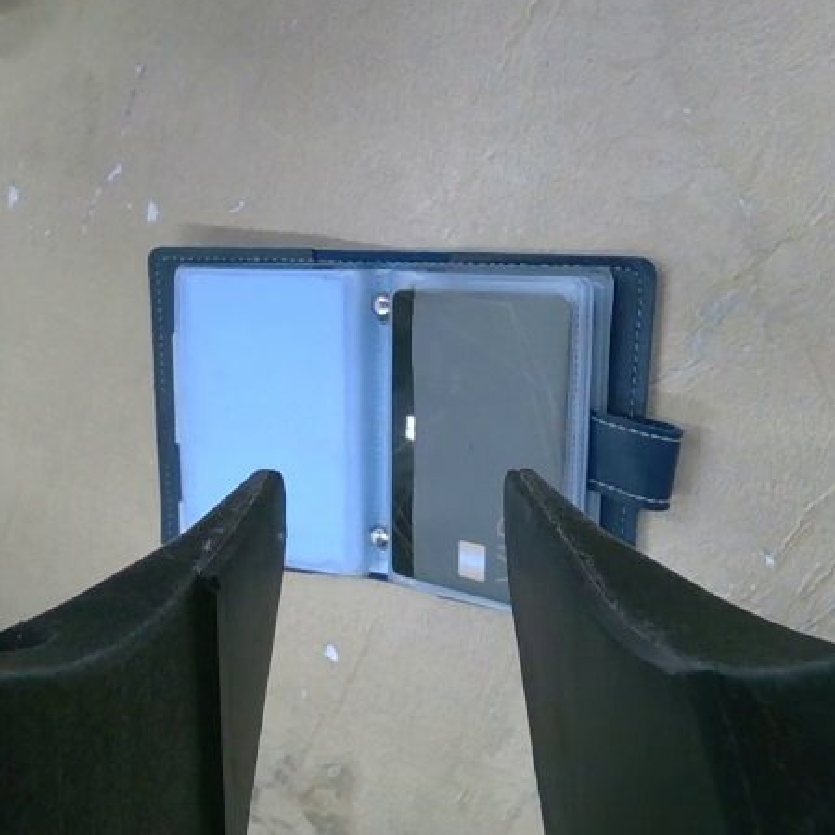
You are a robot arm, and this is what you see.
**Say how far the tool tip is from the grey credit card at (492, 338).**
2.9 in

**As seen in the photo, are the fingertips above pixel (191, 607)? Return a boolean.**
true

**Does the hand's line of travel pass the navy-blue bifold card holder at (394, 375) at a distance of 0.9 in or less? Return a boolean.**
false

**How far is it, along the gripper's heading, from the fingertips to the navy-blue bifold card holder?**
2.7 in

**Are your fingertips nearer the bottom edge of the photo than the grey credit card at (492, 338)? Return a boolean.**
true

